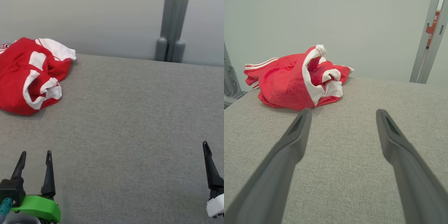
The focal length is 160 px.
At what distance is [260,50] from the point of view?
2.666 feet

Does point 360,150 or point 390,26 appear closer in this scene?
point 360,150

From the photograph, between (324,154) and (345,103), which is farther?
(345,103)

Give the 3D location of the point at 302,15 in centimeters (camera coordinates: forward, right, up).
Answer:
(68.5, -14.9, 42.3)

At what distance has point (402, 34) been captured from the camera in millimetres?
650

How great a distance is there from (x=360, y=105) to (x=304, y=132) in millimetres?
255

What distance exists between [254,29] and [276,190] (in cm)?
89.8

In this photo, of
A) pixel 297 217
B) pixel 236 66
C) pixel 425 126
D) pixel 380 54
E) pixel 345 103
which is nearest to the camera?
pixel 297 217

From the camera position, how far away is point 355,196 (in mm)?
192

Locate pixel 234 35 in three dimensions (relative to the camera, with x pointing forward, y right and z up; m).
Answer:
(0.790, -0.513, 0.390)

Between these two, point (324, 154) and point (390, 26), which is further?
point (390, 26)

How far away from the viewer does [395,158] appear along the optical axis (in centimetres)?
7.8

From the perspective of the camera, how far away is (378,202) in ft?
0.610

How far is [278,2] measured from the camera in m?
0.671

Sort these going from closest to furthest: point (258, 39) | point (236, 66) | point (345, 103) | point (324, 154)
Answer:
point (324, 154) → point (345, 103) → point (258, 39) → point (236, 66)

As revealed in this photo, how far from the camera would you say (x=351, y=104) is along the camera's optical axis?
0.336m

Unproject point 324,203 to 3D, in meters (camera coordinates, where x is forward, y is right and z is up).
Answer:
(0.186, -0.013, -0.105)

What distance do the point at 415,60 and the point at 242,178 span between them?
0.753 metres

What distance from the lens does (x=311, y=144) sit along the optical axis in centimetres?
25.0

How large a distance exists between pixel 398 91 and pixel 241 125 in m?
0.351

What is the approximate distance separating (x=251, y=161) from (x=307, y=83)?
142 mm

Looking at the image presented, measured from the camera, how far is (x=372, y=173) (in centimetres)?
21.2

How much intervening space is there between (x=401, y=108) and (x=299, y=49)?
24.45 inches
